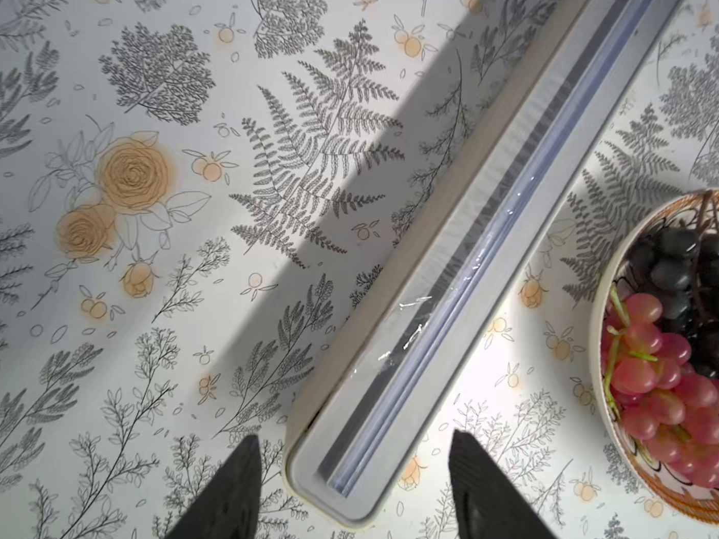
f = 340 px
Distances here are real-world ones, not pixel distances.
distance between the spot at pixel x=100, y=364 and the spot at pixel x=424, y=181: 22 centimeters
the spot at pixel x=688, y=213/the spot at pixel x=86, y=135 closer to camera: the spot at pixel x=86, y=135
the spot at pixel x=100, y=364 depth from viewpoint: 20 centimeters
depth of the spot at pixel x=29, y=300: 19 centimeters
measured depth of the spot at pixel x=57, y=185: 19 centimeters
